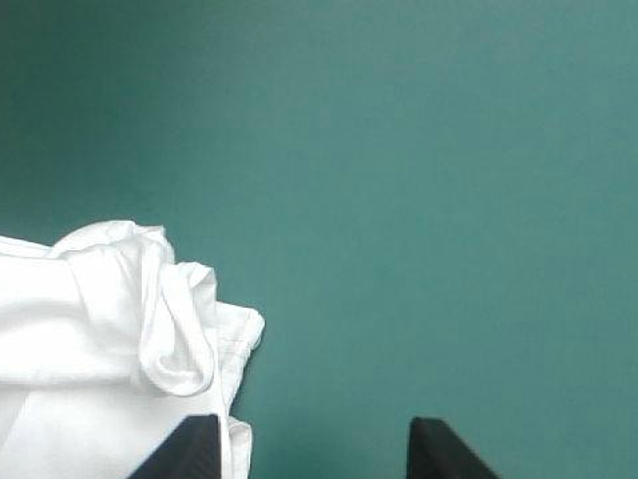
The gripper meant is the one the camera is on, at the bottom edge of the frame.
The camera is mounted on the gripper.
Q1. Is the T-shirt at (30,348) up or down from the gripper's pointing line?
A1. down

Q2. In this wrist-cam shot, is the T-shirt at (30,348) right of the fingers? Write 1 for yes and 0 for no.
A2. 0

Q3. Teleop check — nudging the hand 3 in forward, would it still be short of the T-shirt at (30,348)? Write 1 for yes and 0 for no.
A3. 1

